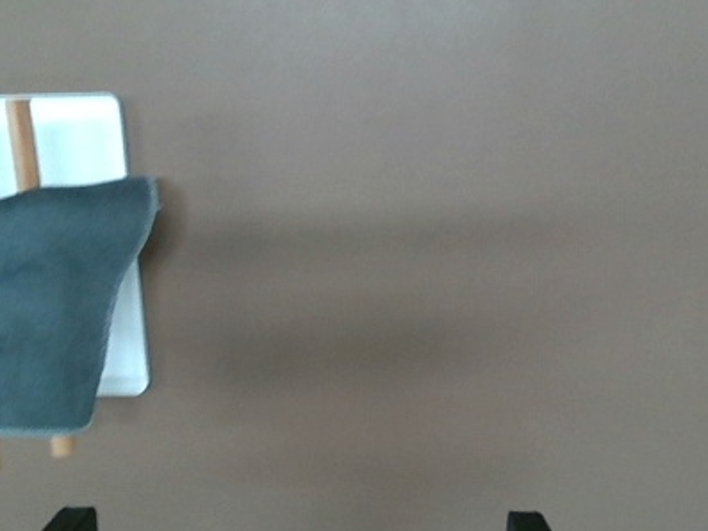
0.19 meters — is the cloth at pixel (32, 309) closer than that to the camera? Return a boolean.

False

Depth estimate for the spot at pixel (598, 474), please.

Somewhere near 0.586 meters.

